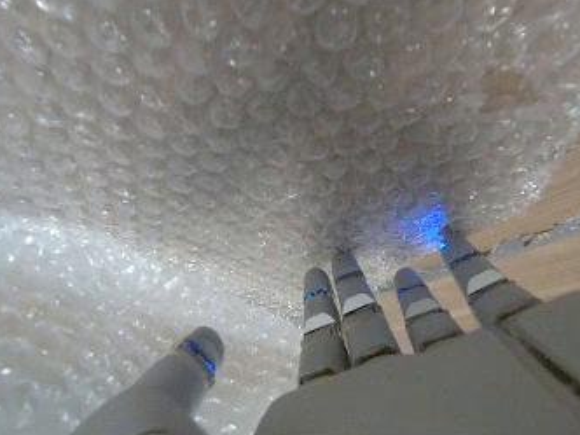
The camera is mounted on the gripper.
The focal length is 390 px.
1. From the camera, how far is the spot at pixel (x=345, y=81)? No need to be exact.
About 10 cm
2. From the camera, how far is the spot at pixel (x=418, y=159)? No need to be exact.
About 12 cm
3. From the camera, how far is the spot at pixel (x=72, y=23)? No need to be exact.
About 9 cm
4. From the camera, how far is the spot at pixel (x=549, y=247)? No need to be exact.
About 20 cm
5. From the camera, how far is the spot at pixel (x=126, y=110)? No need to be exact.
About 10 cm
6. From the camera, how far is the spot at pixel (x=565, y=100)? No need to be exact.
About 10 cm
7. How far apart are the spot at pixel (x=126, y=110) and the spot at pixel (x=549, y=247) in real space, point to point? No need to be exact.
About 20 cm
